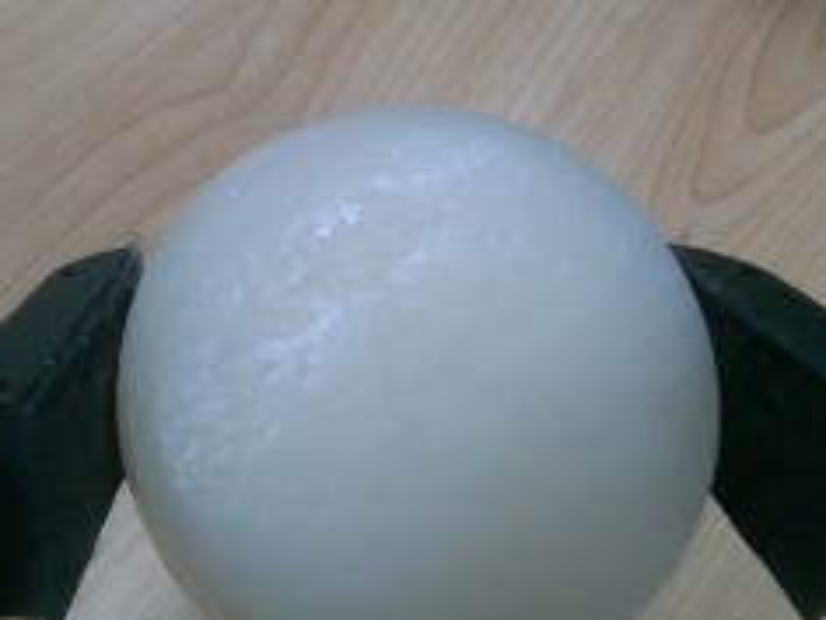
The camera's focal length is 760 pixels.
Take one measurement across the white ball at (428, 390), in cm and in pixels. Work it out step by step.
Real span: about 6.1 cm
Opposite edges: (120, 390), (715, 390)
Apparent span = 715 - 120 = 595 px
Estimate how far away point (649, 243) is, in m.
0.08
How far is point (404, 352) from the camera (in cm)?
7.0
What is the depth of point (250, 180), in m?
0.08
